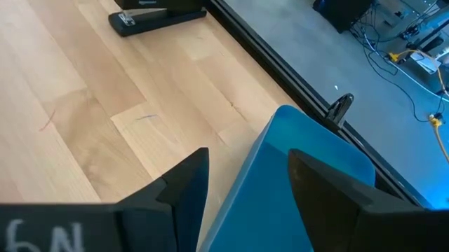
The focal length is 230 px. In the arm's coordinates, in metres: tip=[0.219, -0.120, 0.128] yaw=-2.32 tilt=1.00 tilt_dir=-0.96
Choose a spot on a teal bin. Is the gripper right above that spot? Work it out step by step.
Teal bin: at (257, 225)
Spot straight below the gripper: (192, 221)
Error right in the picture ~ 0.069 m
Error up in the picture ~ 0.001 m
Picture right, in the arm's axes = (cos(yaw), sin(yaw)) = (cos(-2.32), sin(-2.32)) = (-0.681, -0.732)
Picture up, in the arm's axes = (-sin(yaw), cos(yaw)) = (0.732, -0.681)
Move = error right * picture right + error up * picture up = 0.069 * (-0.681, -0.732) + 0.001 * (0.732, -0.681) = (-0.046, -0.051) m
Goal = tip + move = (0.219, -0.120) + (-0.046, -0.051) = (0.173, -0.171) m
Distance to move = sqrt((-0.046)**2 + (-0.051)**2) = 0.069 m
Lined up (within 0.02 m)? 0.069 >= 0.02, so no
